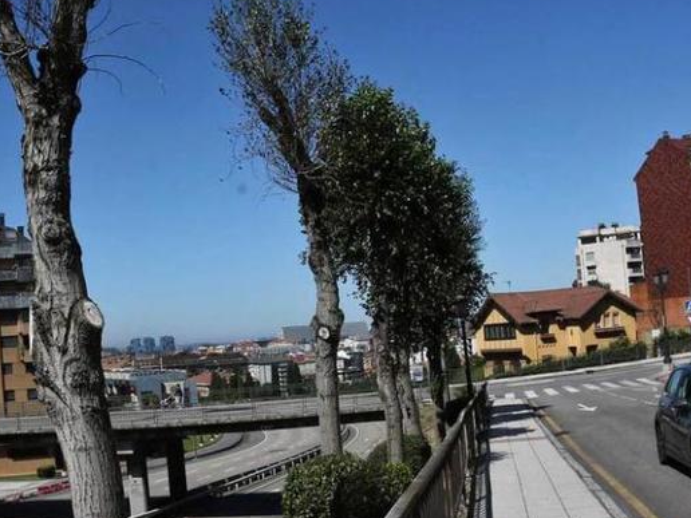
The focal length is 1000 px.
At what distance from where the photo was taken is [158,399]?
67.2 meters

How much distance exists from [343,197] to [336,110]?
2.35 metres

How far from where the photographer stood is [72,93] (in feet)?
19.0

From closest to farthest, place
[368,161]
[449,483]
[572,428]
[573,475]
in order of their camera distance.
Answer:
[449,483], [573,475], [368,161], [572,428]

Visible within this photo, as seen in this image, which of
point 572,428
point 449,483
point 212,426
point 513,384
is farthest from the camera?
point 513,384

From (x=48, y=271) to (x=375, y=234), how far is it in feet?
56.3

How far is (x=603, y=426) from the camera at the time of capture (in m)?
25.2

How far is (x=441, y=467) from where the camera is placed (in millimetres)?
9308

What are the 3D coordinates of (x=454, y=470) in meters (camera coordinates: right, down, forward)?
(1.25, 2.44, 11.72)

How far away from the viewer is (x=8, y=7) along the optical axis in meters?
5.87

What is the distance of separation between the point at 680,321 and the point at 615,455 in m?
67.4

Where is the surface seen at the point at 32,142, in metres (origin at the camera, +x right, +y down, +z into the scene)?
(-1.79, -0.67, 5.65)

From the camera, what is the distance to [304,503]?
13.2 metres

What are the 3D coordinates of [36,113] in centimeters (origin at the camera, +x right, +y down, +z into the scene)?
(-179, -85, 570)

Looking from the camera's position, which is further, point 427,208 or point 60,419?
point 427,208

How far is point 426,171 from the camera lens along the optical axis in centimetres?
2272

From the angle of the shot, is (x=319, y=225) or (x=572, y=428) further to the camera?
(x=572, y=428)

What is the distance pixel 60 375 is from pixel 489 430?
23644 millimetres

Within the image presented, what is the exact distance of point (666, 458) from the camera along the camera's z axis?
15.2m

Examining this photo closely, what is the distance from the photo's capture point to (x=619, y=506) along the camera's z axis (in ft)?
39.0

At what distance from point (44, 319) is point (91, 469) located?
86cm

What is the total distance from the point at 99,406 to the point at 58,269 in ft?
2.59
